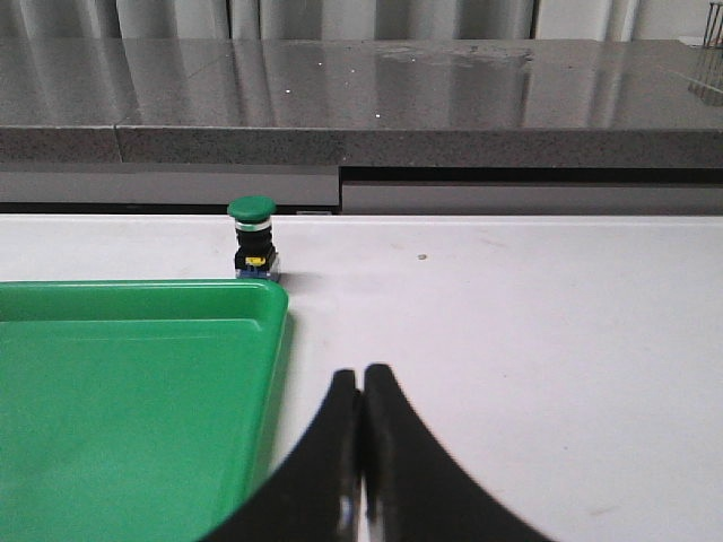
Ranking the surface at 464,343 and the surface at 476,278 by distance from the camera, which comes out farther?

The surface at 476,278.

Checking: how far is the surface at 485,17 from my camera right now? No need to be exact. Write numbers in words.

One hundred thirteen centimetres.

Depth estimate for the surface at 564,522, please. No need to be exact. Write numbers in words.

Twenty-eight centimetres.

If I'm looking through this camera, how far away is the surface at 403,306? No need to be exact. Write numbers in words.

Forty-five centimetres.

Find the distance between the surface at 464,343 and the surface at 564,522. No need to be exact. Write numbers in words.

Fifteen centimetres.

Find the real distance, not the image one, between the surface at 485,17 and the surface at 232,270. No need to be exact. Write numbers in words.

Eighty-eight centimetres.

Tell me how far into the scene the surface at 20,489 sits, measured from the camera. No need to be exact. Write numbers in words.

Thirty centimetres.

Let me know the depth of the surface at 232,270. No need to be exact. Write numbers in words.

Fifty-one centimetres.

